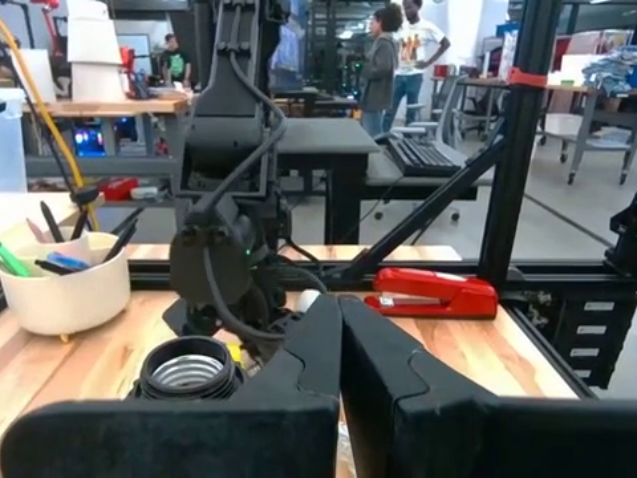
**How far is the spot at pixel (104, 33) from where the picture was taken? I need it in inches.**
It's about 78.5 in away.

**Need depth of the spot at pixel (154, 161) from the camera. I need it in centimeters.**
Its depth is about 223.6 cm.

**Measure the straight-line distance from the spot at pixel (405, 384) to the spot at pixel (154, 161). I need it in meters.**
About 2.384 m, straight-line.

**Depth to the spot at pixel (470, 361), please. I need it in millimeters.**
That's 525 mm.

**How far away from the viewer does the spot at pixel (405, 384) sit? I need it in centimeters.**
The depth is 6.4 cm.

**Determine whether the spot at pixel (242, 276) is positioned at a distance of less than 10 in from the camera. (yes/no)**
No.

